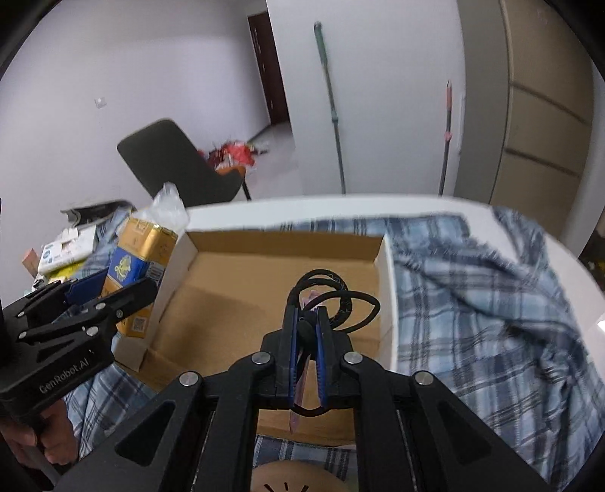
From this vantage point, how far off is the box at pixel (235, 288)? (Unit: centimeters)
Looks like 24.3 centimeters.
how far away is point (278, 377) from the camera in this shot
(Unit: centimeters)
Its depth is about 7.0 centimeters.
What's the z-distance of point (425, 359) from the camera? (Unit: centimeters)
Roughly 16.1 centimeters from the viewpoint.
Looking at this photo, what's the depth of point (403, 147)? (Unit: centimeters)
It's roughly 106.2 centimeters from the lens.
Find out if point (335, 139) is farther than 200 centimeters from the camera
No.
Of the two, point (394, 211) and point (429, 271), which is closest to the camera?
It's point (429, 271).
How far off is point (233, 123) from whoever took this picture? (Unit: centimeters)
It's roughly 266.1 centimeters from the lens.
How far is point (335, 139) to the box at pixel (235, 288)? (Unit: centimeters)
Around 112.6 centimeters.
